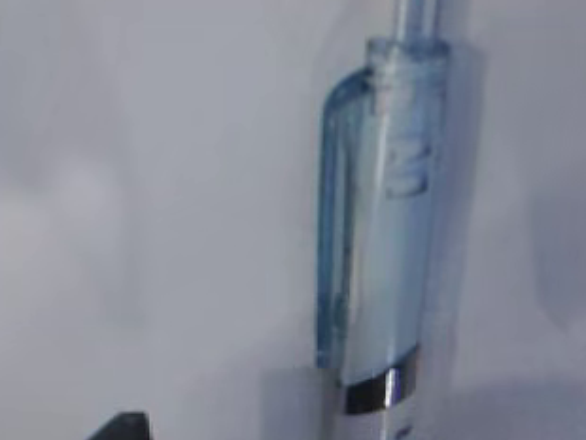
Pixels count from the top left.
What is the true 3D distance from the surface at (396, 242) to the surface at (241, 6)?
0.037m.

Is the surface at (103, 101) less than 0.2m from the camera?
Yes.

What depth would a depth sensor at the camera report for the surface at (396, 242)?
0.124m.

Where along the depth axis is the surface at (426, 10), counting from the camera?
0.118m.

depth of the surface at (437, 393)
0.137m.

